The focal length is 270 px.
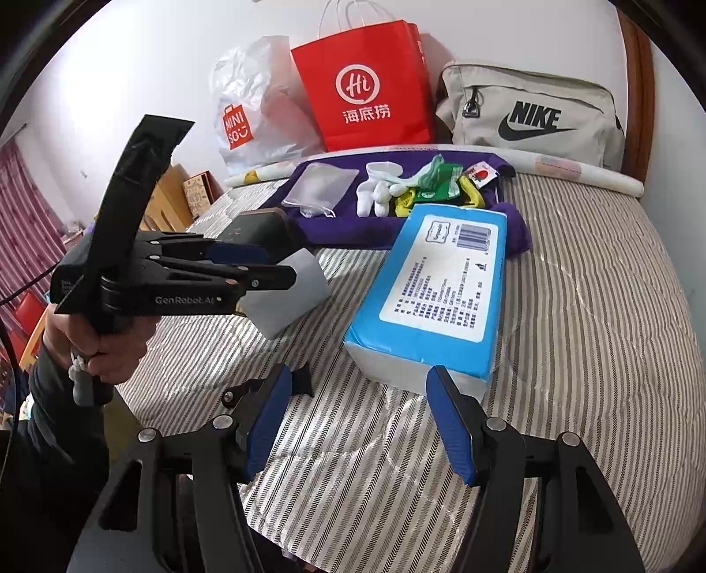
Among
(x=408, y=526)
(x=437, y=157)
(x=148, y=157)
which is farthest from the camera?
(x=437, y=157)

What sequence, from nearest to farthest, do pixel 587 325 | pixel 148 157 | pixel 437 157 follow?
pixel 148 157
pixel 587 325
pixel 437 157

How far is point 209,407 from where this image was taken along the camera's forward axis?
8.63 inches

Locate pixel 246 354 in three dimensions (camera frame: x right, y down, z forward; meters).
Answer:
(-0.111, 0.054, 0.250)

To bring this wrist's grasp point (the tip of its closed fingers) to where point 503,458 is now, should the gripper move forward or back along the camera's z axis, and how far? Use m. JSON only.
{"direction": "back", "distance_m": 0.071}

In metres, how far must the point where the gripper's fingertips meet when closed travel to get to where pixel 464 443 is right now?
0.067

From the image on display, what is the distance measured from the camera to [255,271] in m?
0.178

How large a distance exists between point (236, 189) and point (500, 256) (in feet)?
2.034

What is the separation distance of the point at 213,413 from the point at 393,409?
0.548ft

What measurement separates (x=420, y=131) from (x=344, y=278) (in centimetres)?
35.5

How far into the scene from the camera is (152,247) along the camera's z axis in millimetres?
148

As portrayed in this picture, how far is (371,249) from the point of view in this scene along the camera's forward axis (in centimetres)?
30.7

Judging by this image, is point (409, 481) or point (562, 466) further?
point (409, 481)

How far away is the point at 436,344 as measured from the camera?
0.476 feet

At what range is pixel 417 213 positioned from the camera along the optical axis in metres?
0.229

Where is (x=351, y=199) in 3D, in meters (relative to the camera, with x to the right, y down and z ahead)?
(-0.010, -0.145, 0.373)

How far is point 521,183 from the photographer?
33.4cm

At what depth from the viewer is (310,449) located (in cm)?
17.8

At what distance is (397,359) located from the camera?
0.151 metres

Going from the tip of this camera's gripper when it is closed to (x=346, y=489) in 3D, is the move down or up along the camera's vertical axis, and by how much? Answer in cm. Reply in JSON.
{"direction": "down", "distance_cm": 9.4}

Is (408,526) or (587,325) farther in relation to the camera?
(587,325)

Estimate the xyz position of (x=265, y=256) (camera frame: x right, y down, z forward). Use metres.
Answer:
(-0.085, -0.040, 0.237)

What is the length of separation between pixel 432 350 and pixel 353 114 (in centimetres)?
49.4

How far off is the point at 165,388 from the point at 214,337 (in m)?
0.092

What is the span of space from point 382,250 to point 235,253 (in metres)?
0.159

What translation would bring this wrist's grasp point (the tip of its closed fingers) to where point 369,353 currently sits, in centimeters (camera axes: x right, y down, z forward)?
(0.6, -0.4, 3.2)

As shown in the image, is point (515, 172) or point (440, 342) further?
point (515, 172)
